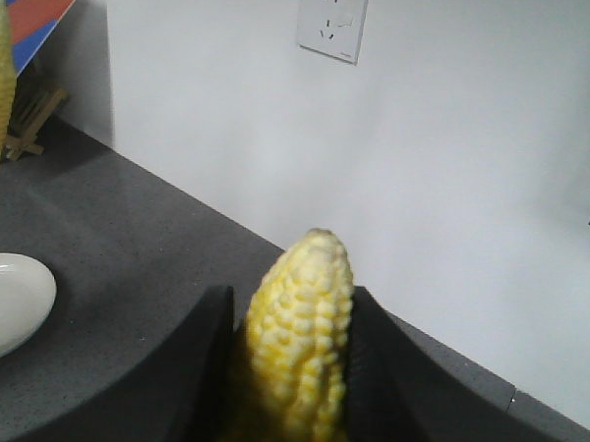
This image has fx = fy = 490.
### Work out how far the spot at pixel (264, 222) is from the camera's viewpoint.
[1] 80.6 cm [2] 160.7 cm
1

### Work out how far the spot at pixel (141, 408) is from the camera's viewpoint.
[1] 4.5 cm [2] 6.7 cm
2

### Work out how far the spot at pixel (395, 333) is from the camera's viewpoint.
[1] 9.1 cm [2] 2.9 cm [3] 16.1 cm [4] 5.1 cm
1

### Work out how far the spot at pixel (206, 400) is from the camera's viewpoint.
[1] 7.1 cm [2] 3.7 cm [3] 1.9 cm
1

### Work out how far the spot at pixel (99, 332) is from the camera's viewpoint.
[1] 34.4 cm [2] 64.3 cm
2

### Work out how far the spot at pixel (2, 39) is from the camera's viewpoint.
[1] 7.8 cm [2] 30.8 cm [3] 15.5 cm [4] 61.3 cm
3

